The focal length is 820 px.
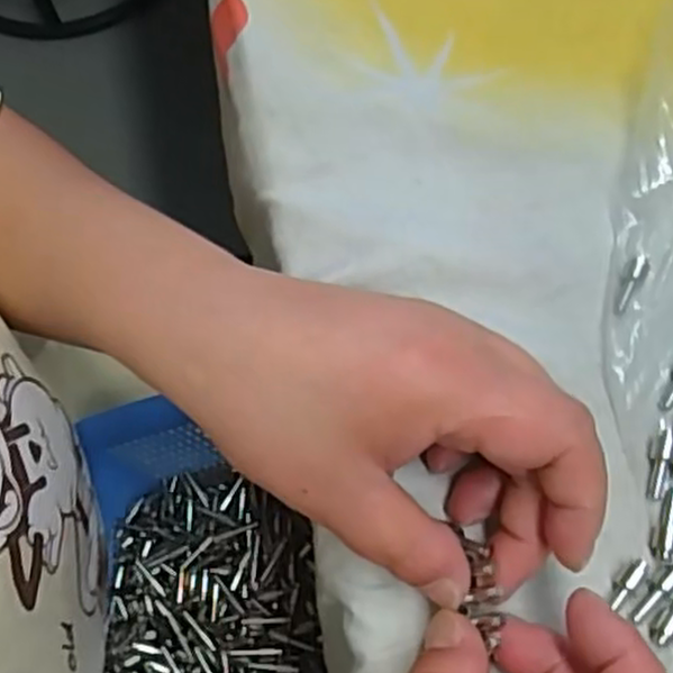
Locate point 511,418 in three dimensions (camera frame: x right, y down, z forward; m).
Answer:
(0.044, 0.021, 0.206)

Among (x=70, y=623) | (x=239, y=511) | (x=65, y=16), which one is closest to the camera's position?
(x=70, y=623)

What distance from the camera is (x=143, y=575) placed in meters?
0.414

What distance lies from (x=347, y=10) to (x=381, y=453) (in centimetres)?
18.7

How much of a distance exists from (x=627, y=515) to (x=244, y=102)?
0.201 metres

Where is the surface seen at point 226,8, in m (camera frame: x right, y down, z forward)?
(-0.044, -0.133, 0.331)

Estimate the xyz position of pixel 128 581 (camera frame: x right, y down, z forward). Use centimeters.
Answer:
(-10.1, 12.0, 41.3)

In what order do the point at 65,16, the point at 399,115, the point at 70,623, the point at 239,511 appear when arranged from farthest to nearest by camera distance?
the point at 65,16 → the point at 239,511 → the point at 399,115 → the point at 70,623

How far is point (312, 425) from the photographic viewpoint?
0.701 ft

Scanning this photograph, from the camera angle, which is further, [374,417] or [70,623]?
[70,623]

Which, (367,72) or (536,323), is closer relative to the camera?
(536,323)

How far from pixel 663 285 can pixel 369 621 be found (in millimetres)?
148

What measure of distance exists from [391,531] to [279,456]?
0.125 feet

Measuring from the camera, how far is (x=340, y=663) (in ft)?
0.904

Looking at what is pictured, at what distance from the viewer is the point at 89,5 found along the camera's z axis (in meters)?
1.243

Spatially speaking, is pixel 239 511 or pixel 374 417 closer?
pixel 374 417

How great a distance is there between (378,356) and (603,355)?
0.099m

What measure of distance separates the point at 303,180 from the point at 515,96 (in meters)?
0.085

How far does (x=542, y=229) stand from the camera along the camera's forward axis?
0.937 feet

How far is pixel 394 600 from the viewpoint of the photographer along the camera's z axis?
9.85 inches

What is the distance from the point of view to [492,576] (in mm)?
237

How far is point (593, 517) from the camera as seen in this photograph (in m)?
0.216

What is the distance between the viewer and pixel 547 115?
0.980 ft
